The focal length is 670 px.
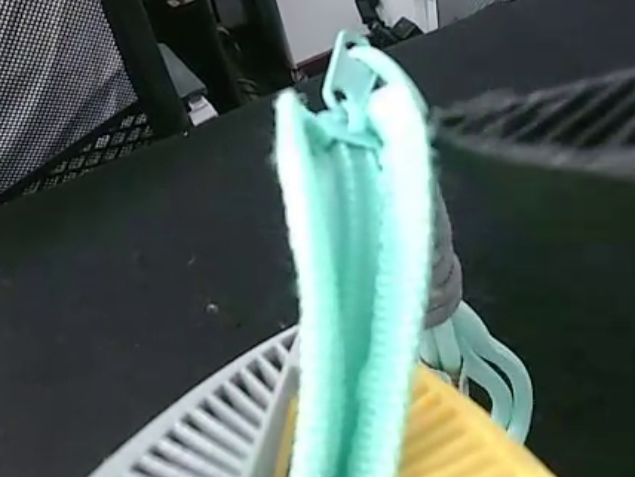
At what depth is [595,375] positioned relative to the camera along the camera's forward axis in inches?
12.20

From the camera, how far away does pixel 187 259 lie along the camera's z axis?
438 mm

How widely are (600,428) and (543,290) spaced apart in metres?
0.08

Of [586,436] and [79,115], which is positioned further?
[79,115]

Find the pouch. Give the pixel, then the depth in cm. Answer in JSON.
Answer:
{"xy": [349, 317], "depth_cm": 10.4}

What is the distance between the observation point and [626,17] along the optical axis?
51.8 cm

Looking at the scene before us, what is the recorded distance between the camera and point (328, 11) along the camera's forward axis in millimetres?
1719

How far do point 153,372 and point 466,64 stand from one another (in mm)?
327

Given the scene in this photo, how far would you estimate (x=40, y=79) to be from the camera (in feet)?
2.07

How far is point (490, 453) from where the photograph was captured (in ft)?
0.30

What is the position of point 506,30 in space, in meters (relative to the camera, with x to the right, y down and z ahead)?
(0.154, -0.169, 0.543)

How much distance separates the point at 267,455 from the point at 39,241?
0.44 metres

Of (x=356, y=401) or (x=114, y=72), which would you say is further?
(x=114, y=72)

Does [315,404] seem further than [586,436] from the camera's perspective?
No

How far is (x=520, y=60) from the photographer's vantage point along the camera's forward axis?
1.668ft

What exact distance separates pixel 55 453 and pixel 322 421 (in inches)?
11.82

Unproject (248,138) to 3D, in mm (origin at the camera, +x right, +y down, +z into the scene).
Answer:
(-54, -78, 532)

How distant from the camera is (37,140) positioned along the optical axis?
25.83 inches
